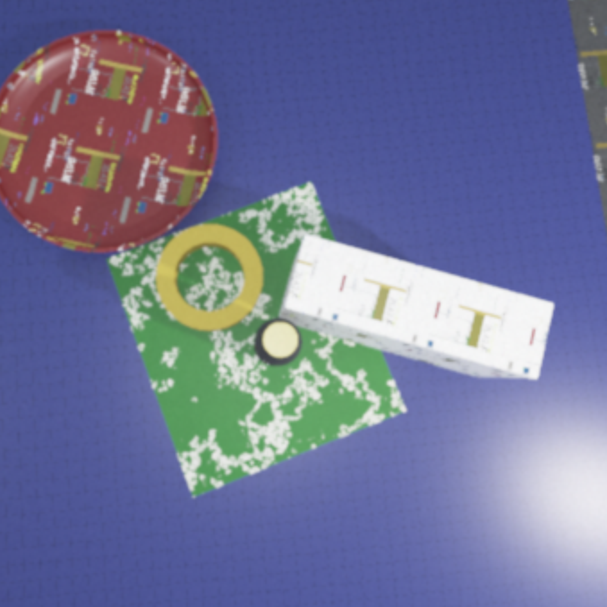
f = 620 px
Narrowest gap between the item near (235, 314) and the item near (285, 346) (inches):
0.9
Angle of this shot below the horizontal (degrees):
82
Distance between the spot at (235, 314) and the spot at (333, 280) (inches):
6.1
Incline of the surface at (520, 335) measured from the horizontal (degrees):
0
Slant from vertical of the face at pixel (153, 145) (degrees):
90
